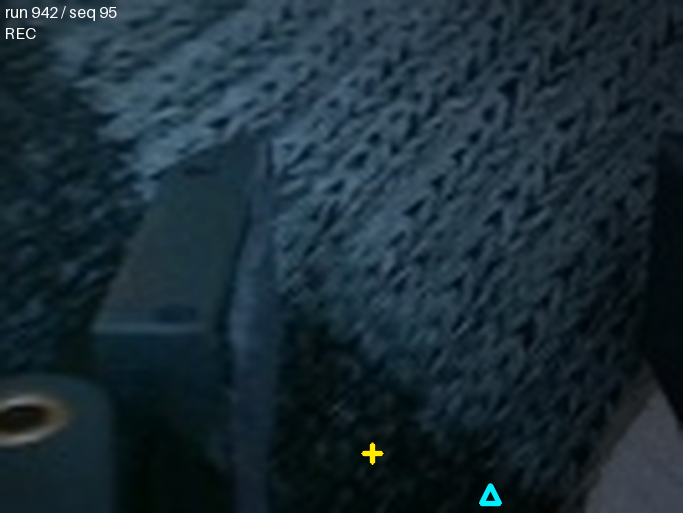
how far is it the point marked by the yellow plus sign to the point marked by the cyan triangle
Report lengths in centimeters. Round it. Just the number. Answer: 1
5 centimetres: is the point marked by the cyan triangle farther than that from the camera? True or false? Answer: true
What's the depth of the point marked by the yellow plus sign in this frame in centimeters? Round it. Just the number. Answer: 10
